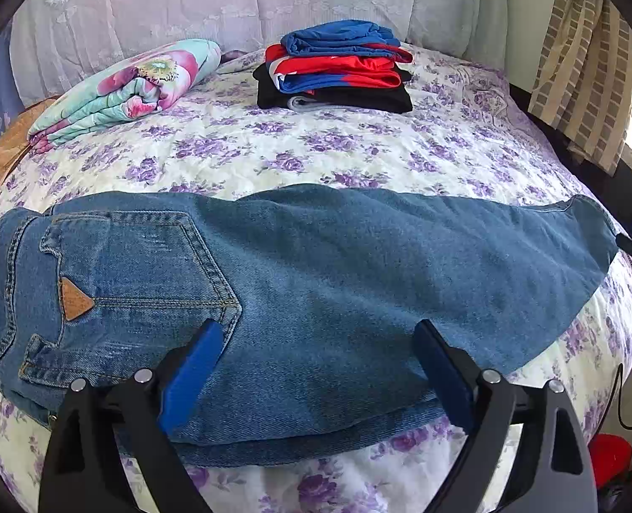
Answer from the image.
Taking pixel 325,230 as the reference, how far behind it is pixel 201,116 in depth (cm)? Leave out the unit. -> 20.2
Q: distance between pixel 503,292 and pixel 259,424 (cm)? Leave out the unit. -> 15.7
whats closer to the camera pixel 503,292 or pixel 203,175 -> pixel 503,292
